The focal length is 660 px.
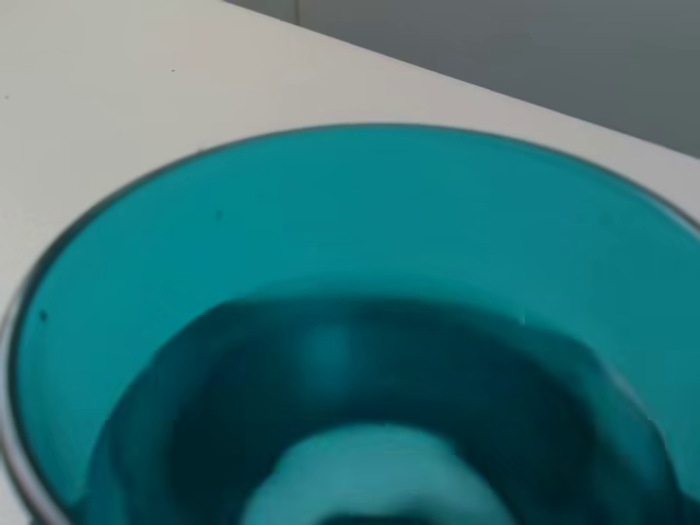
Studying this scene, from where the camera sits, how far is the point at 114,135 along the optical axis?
0.275m

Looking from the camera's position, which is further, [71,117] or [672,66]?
[672,66]

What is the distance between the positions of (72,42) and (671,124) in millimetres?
352

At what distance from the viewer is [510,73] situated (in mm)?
460

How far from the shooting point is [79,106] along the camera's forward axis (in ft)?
0.959

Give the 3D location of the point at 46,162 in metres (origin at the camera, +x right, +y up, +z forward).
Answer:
(-0.118, 0.039, 0.259)

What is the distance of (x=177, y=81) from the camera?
310 millimetres

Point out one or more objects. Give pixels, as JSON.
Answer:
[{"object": "cup", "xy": [350, 305]}]

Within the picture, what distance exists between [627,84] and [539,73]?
56 millimetres

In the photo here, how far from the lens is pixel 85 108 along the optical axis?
0.291 m

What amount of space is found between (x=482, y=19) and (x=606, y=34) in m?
0.080

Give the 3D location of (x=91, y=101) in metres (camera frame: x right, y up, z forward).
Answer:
(-0.115, 0.072, 0.296)

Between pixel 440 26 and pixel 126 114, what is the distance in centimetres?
25.7

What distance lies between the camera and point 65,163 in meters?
0.258

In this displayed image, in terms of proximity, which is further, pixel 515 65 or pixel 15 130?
pixel 515 65

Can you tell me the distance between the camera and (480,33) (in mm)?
453

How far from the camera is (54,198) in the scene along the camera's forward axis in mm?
241
